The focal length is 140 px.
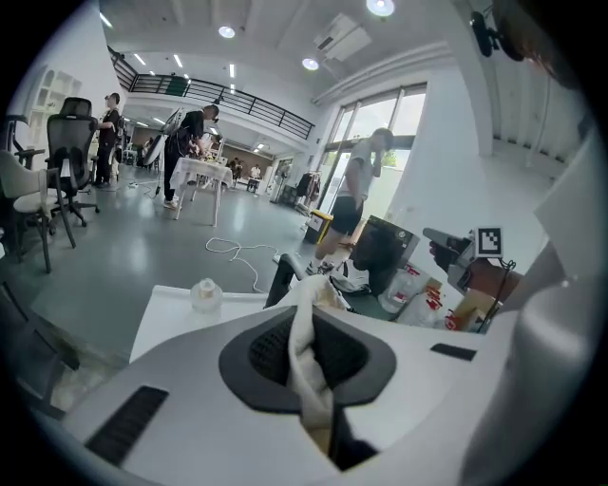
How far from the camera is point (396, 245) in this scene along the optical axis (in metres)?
1.382

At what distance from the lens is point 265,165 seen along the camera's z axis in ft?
22.230

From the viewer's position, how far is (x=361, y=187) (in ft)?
3.647

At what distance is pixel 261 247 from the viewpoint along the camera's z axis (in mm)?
1670

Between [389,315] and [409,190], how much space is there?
1.938 m

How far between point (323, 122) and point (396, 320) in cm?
605.5

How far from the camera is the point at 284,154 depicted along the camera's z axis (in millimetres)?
6248

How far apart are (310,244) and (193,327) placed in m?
2.154

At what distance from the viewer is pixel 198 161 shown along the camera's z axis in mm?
1217

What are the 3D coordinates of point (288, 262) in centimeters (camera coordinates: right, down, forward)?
(-2.5, 5.3, 28.9)

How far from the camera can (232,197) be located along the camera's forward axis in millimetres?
3436

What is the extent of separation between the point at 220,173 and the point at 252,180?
5.359 m

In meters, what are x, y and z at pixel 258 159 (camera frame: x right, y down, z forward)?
(-2.100, -3.866, 6.549)

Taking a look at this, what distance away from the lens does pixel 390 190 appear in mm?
2563

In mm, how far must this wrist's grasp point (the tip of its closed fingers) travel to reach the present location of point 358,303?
1437

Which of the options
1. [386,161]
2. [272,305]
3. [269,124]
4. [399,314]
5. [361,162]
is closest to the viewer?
[272,305]

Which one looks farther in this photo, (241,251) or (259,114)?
(259,114)

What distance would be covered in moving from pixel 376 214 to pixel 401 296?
199.5cm

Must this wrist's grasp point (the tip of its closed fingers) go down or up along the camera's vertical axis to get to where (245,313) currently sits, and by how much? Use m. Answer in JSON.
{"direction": "down", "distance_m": 0.142}

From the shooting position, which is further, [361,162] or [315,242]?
[315,242]

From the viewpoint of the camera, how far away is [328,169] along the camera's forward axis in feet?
14.298

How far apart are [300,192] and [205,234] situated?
363.5 cm

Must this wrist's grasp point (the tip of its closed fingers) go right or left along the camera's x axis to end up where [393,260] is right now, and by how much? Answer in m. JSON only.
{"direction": "right", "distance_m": 1.005}

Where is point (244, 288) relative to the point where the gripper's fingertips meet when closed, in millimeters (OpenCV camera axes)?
(-426, 331, 883)

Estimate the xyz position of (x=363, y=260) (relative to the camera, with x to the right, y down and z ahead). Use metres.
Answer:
(0.787, 0.301, 1.700)

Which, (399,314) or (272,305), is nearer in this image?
(272,305)

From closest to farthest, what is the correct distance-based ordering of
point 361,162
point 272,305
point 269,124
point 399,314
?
point 272,305
point 361,162
point 399,314
point 269,124
